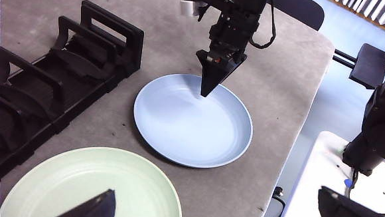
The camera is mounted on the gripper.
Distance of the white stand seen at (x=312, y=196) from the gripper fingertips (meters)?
0.395 meters
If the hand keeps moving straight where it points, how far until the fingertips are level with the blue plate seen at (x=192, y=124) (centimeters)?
37.3 centimeters
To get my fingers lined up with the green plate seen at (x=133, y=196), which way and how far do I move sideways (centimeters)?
left 11.2 centimeters
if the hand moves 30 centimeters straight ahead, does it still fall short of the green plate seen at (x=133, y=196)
no
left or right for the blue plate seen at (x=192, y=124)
left
